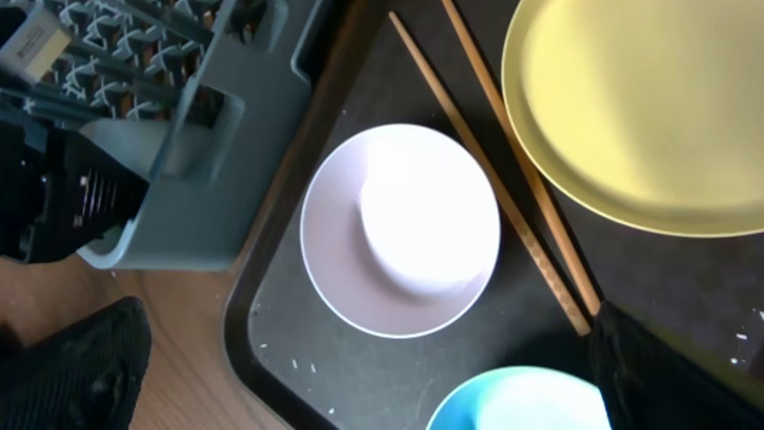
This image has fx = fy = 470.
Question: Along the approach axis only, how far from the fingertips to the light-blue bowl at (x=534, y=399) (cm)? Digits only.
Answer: 10.6

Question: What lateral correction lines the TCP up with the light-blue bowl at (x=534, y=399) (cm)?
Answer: right by 9.3

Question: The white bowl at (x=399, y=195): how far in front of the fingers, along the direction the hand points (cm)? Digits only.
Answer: 20.5

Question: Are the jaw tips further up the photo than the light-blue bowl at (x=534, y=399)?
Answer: yes

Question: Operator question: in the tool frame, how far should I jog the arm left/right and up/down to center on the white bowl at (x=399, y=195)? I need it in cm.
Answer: right by 2.2, down by 7.3

